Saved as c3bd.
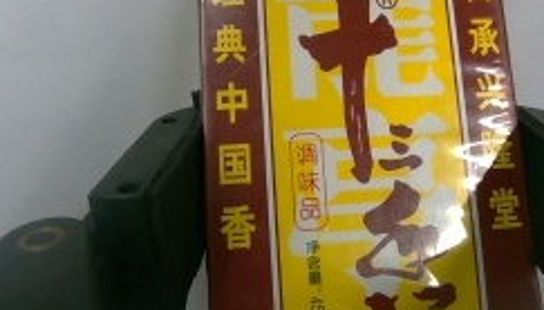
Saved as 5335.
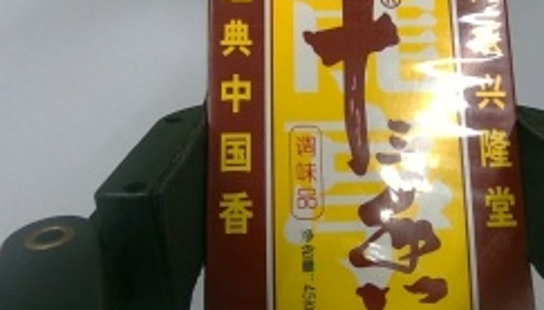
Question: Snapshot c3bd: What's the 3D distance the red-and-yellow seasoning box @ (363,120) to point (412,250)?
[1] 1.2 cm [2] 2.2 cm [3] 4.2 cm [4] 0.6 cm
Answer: 2

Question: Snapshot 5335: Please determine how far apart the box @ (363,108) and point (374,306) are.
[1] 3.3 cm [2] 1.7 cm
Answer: 1

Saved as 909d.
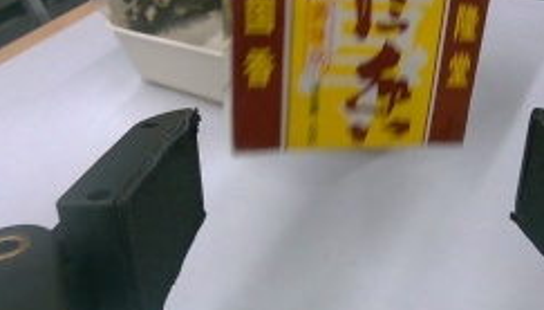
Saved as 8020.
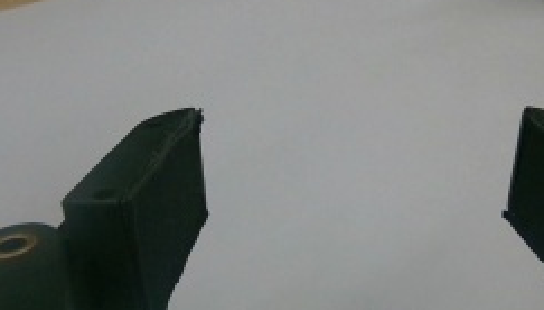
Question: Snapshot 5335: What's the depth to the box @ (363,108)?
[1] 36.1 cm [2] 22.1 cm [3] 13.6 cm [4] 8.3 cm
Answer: 4

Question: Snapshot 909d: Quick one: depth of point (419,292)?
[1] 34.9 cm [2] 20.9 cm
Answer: 2

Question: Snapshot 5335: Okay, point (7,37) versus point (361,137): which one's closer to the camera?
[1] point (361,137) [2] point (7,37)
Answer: 1

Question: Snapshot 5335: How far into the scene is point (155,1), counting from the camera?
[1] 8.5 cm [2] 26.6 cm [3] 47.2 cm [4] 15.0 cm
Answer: 2

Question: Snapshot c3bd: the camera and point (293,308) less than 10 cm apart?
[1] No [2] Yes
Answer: 2

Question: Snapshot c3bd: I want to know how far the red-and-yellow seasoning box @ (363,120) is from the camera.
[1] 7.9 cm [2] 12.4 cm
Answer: 1

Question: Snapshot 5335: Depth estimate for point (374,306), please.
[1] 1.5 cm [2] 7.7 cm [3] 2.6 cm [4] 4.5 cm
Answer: 2

